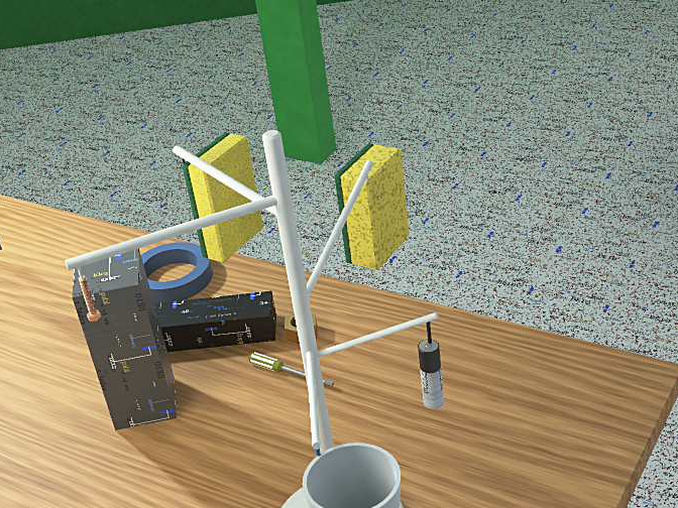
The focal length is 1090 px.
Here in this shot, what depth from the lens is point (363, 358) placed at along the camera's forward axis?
1310 mm

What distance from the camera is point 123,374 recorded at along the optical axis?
121.4 centimetres

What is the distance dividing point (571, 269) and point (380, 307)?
5.161ft

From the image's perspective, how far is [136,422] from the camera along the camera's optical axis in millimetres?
1255

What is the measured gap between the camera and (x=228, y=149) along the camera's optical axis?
0.992 meters

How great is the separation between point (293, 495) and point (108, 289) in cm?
28.9

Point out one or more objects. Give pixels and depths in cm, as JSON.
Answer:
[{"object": "box", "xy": [217, 321], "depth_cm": 133.8}, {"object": "bolt", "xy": [93, 312], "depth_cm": 85.3}, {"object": "sponge", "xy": [222, 197], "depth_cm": 99.7}]

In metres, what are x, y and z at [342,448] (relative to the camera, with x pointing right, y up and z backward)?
(0.003, -0.147, -0.823)

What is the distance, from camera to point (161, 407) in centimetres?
124.9

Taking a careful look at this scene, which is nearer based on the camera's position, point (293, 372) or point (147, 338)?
point (147, 338)

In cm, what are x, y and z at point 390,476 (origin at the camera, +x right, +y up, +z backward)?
(3.9, -16.6, -81.4)

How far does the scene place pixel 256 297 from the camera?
136.8 centimetres

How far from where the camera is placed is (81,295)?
3.767 feet

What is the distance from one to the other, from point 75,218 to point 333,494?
3.103 ft

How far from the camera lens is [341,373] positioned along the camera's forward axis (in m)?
1.292

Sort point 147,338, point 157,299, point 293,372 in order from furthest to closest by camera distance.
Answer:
point 157,299 → point 293,372 → point 147,338

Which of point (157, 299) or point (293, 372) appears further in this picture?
point (157, 299)

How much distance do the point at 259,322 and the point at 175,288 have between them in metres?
0.159
